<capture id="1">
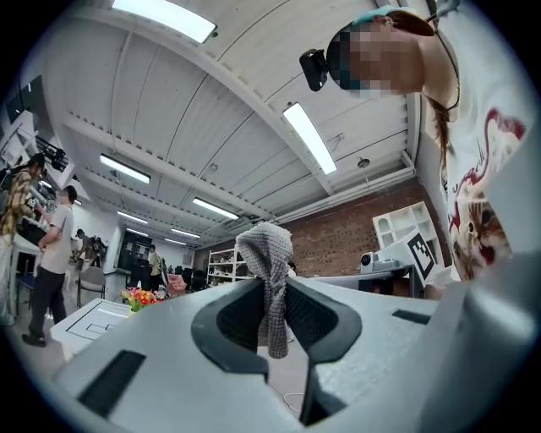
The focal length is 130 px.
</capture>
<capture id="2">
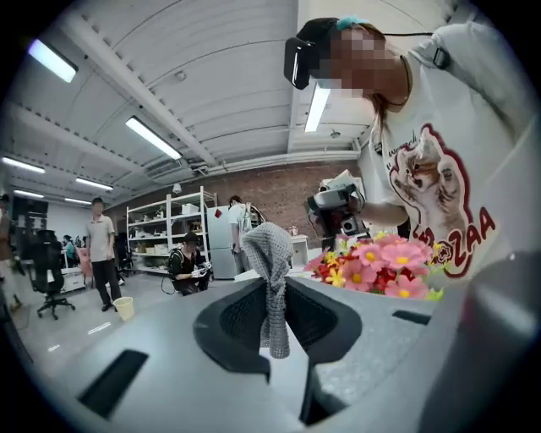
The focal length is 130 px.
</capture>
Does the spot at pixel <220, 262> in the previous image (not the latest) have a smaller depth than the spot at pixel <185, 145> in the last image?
no

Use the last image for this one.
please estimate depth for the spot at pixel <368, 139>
2.39 meters

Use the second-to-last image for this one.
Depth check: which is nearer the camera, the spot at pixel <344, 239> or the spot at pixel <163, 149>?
the spot at pixel <163, 149>

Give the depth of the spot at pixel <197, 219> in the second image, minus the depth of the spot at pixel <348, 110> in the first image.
1.70 meters

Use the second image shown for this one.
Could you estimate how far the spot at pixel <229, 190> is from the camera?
3.25 meters

